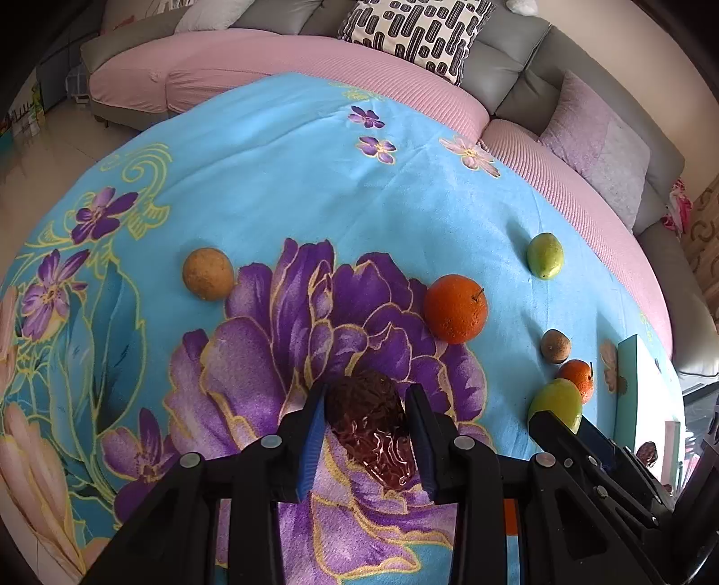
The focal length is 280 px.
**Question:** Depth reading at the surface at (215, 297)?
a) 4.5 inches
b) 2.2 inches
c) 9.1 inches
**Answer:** a

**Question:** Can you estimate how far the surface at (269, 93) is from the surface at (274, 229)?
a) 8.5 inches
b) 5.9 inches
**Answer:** a

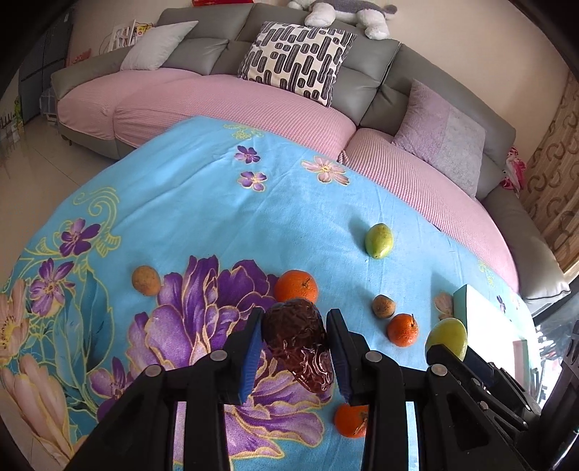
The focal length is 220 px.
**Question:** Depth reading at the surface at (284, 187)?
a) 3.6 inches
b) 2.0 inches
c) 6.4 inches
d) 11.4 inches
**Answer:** d

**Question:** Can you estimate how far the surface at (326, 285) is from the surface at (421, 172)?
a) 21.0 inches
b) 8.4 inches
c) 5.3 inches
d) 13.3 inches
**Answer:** a

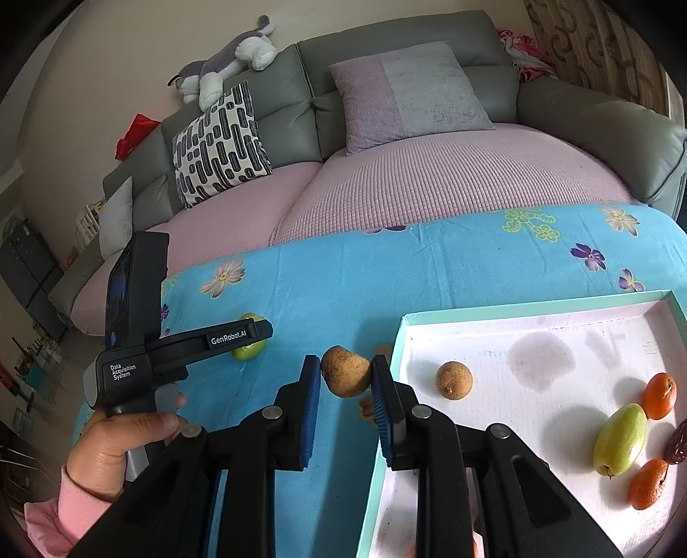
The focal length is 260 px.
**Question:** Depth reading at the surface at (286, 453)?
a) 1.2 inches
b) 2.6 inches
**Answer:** b

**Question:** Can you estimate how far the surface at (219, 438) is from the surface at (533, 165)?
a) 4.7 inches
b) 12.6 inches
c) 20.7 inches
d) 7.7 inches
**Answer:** c

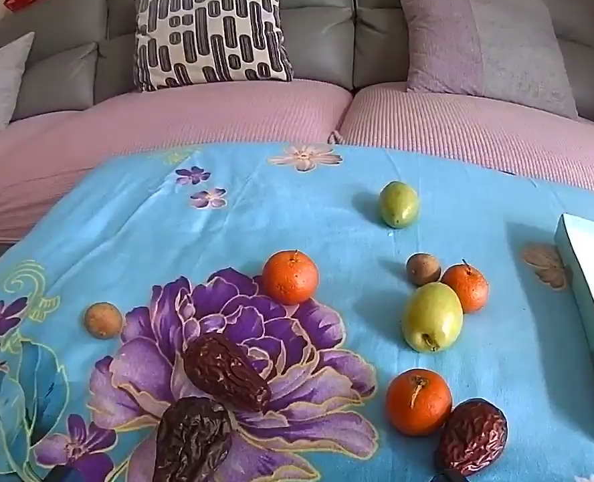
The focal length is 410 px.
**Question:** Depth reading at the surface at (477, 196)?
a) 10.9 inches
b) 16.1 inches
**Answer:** b

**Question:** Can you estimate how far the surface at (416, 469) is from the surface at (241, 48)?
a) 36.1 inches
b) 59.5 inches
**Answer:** a

